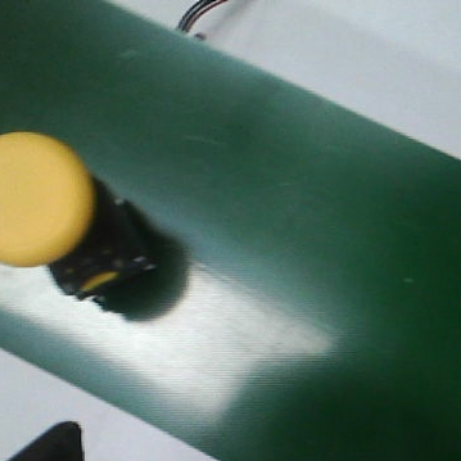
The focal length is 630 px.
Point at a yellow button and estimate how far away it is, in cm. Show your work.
Position in the image: (21, 186)
Opposite edges: (21, 132), (21, 265)
Size in pixels = 265 - 132 = 133 px
Actual size ≈ 3.1 cm
Distance from the camera = focal length * actual size / size in pixels = 630 * 3.1 / 133 = 14.7 cm
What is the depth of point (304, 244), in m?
0.246
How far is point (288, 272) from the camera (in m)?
0.244
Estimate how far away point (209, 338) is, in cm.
24.1
